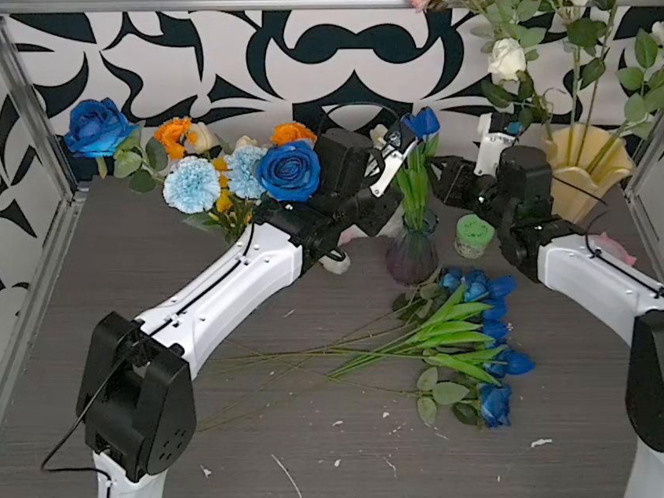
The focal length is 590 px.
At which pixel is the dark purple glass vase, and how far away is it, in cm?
(413, 257), 103.3 cm
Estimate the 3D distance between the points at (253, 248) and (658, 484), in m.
0.46
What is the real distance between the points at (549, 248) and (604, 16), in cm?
47.7
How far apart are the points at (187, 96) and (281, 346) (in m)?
0.50
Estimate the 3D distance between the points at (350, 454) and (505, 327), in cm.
31.3
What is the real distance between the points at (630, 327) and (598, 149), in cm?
54.2
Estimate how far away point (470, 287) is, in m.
0.97
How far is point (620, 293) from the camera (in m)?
0.59
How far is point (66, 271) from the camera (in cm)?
109.5
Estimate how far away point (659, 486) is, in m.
0.58
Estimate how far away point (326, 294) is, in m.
1.07
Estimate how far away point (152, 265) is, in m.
1.10
